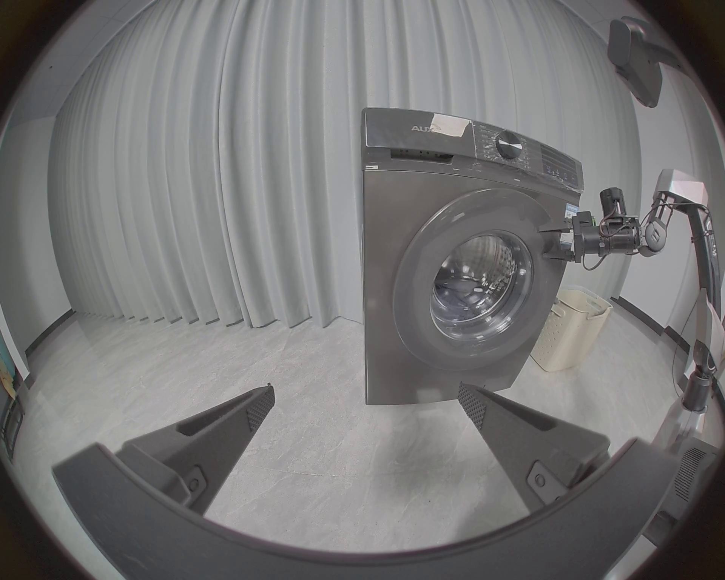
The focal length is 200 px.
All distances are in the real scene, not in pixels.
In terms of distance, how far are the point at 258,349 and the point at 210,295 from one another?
0.489m

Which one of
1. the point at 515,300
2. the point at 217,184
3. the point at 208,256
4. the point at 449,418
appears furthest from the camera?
the point at 208,256

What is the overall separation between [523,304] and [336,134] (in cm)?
93.9

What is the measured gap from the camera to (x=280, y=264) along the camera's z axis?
3.040ft

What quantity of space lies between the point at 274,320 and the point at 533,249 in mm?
1257

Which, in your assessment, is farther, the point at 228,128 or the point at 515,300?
the point at 228,128

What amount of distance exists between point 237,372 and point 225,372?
2.41 inches

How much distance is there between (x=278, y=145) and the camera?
0.711 metres

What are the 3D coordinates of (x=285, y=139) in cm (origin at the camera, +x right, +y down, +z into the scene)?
(-33.8, -67.2, 71.1)

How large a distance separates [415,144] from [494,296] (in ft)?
1.710

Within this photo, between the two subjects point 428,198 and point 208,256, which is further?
point 208,256

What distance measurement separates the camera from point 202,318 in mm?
1056

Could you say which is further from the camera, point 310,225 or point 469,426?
point 310,225

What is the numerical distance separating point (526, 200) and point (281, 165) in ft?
3.019

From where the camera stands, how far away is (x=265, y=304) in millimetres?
1057

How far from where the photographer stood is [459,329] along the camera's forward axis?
53.2 centimetres

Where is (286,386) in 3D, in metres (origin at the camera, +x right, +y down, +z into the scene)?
(-0.304, 0.398, 0.723)

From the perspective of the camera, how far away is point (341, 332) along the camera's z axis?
3.454ft

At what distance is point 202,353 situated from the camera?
0.855 metres

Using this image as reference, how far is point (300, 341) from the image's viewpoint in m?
0.988

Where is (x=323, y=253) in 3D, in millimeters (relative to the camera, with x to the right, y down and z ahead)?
(-182, -173, 936)

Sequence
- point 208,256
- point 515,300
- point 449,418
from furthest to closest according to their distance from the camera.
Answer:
point 208,256
point 449,418
point 515,300

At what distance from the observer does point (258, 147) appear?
67.7 centimetres
